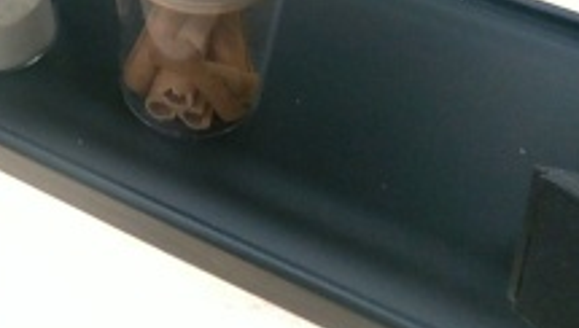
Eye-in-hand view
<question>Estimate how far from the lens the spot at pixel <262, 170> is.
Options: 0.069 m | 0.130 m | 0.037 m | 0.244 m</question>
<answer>0.244 m</answer>
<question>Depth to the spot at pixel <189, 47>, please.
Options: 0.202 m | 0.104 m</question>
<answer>0.202 m</answer>
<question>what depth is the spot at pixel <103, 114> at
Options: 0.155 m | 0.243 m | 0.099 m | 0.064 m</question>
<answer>0.243 m</answer>
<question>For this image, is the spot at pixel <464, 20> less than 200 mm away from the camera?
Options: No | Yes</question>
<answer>No</answer>
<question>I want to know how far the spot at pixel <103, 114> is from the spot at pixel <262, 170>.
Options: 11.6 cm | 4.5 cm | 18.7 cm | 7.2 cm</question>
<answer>7.2 cm</answer>
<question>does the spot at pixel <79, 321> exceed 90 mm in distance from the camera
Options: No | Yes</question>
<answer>Yes</answer>
